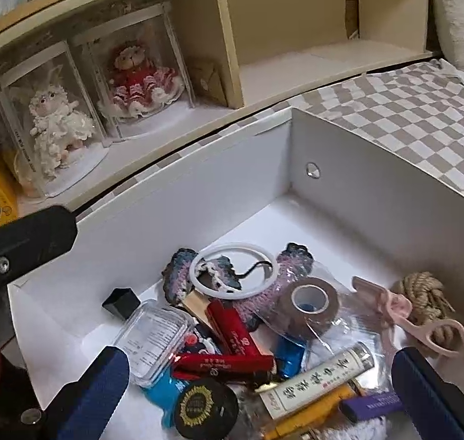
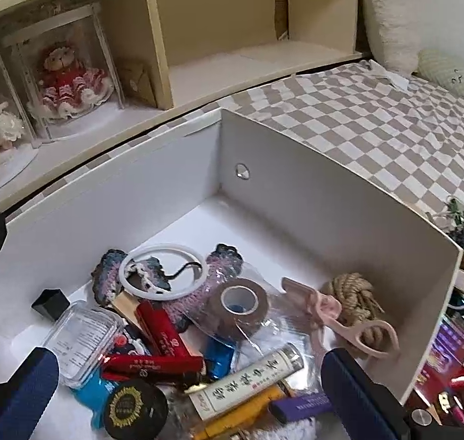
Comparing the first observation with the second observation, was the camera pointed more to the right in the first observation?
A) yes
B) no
B
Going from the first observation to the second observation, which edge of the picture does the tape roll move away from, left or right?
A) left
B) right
B
